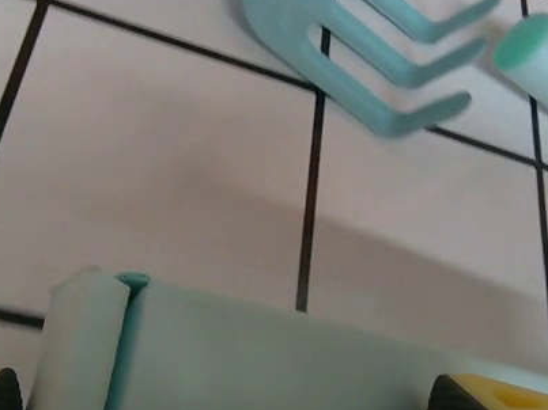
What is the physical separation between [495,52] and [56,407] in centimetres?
20.8

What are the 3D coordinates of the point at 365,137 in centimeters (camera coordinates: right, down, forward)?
(3.3, -2.4, 19.9)

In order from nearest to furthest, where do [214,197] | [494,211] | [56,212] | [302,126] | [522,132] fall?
[56,212]
[214,197]
[302,126]
[494,211]
[522,132]

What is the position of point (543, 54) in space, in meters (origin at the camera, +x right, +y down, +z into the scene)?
(0.098, -0.055, 0.206)

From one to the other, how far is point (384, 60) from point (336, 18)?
2.4 cm

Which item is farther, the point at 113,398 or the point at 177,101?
the point at 177,101

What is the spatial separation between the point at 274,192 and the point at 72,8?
89 millimetres

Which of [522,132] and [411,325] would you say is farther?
[522,132]

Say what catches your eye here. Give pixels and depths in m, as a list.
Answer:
- teal garden fork (303, 10): 0.201 m

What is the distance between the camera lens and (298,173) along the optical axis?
183 mm

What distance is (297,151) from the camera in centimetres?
18.6

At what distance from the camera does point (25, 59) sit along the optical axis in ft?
0.515

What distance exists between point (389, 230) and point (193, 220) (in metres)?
0.070

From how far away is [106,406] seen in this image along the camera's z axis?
3.21 inches

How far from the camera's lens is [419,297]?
0.186m

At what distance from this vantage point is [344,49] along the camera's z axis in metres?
0.208

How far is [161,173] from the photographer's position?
163 mm

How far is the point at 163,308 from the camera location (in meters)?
0.090
